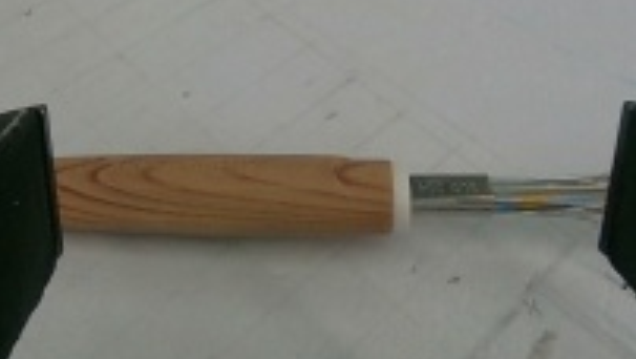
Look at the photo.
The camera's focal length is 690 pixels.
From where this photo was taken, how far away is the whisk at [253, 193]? 6.3 inches.
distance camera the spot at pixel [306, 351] 6.1 inches.
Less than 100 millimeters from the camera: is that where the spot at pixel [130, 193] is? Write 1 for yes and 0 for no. 0
